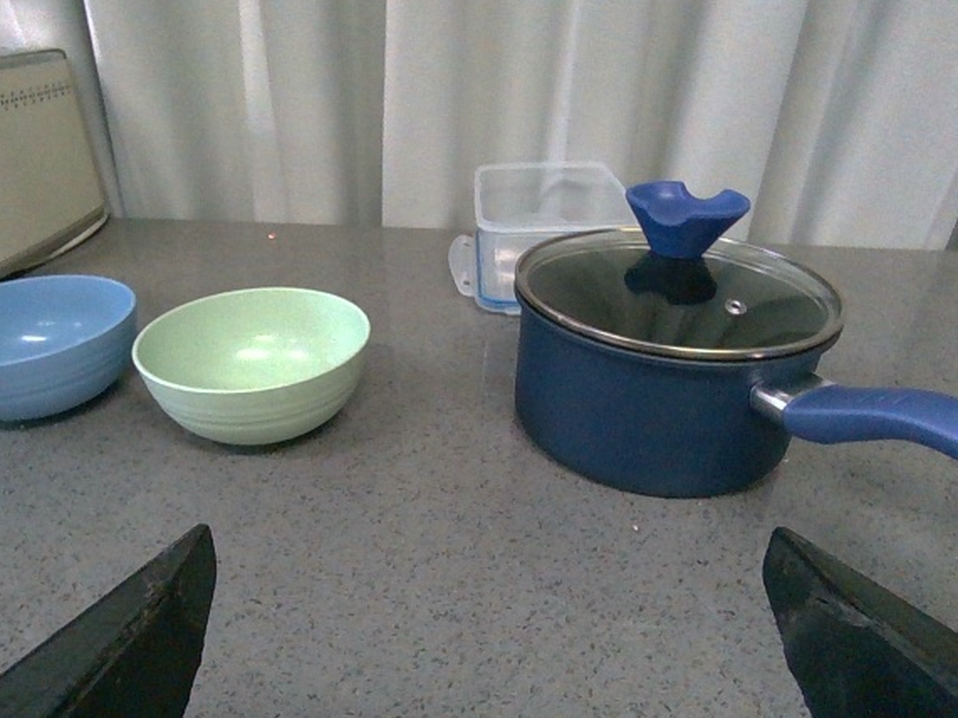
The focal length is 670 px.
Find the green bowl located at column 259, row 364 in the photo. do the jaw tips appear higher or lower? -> In the photo, the jaw tips appear lower than the green bowl located at column 259, row 364.
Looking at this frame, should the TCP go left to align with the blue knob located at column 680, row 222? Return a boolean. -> false
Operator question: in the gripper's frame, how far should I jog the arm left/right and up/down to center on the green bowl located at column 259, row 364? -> Move 11.7 cm left and 13.5 cm down.
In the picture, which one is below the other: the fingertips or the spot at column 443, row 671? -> In the picture, the spot at column 443, row 671 is below the fingertips.
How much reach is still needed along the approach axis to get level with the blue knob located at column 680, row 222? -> That'd be 25.1 cm.
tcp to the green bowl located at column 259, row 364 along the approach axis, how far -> Estimated 31.6 cm.
